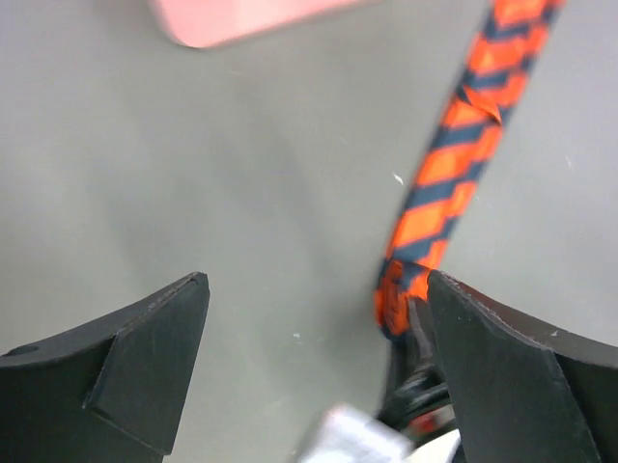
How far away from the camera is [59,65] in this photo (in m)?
0.269

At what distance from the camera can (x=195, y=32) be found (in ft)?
0.923

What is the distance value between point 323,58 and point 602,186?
1.009 feet

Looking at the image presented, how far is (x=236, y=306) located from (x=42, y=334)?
0.444 feet

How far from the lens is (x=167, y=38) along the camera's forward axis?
287 millimetres

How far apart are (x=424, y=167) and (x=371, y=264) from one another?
99mm

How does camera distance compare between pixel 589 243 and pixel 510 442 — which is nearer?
pixel 510 442

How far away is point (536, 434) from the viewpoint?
0.244 ft

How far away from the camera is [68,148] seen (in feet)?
0.883

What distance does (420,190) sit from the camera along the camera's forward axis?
32.9cm

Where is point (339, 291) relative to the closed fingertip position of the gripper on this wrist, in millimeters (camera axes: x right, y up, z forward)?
(20, -30, 164)

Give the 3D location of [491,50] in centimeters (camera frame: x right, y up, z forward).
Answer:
(16.5, 16.9, 34.7)

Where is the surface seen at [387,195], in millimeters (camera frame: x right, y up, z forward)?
(63, 32, 325)

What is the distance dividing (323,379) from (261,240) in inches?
4.90

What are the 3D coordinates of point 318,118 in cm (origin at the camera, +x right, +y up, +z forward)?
(0.3, 9.5, 31.4)

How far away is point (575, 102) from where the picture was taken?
372 millimetres

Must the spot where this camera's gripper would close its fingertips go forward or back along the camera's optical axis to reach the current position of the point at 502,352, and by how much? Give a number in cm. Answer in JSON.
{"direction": "back", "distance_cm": 6.2}

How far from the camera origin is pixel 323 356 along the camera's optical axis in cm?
30.9

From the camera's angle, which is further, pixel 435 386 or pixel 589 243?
pixel 589 243

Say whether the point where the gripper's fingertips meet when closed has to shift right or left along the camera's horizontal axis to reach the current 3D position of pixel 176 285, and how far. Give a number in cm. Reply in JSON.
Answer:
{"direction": "left", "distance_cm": 4.7}

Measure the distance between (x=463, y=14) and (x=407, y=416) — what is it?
1.140 ft

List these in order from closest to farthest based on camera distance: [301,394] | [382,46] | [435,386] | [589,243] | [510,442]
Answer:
[510,442] → [435,386] → [301,394] → [382,46] → [589,243]

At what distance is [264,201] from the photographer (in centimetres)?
30.2

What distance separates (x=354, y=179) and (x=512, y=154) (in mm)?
160

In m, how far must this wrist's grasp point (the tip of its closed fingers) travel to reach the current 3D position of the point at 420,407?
0.093

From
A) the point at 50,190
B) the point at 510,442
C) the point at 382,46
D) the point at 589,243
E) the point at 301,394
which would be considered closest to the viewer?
the point at 510,442

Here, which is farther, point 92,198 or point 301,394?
point 301,394
